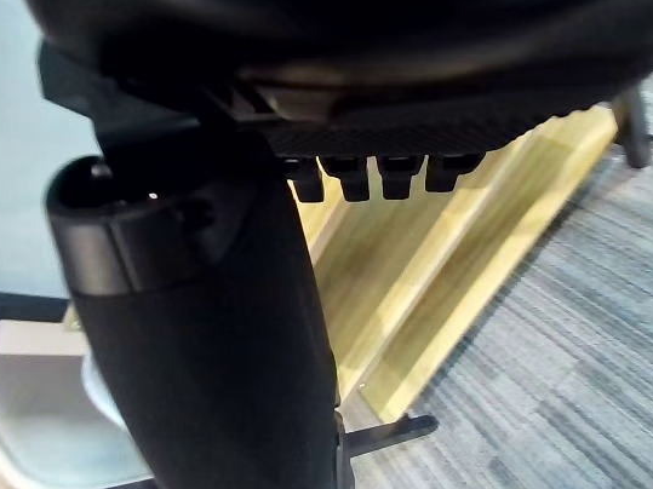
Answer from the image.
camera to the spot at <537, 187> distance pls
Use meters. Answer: The camera is 0.478 meters from the spot at <537, 187>.
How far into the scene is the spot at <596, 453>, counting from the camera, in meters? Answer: It's roughly 0.447 meters from the lens.
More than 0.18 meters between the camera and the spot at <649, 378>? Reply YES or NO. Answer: YES
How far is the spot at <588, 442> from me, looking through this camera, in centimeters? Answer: The depth is 45.6 centimeters.
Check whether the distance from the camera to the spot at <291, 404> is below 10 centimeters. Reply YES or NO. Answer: YES
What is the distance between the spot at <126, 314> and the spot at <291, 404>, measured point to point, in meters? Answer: About 0.029 meters, straight-line.
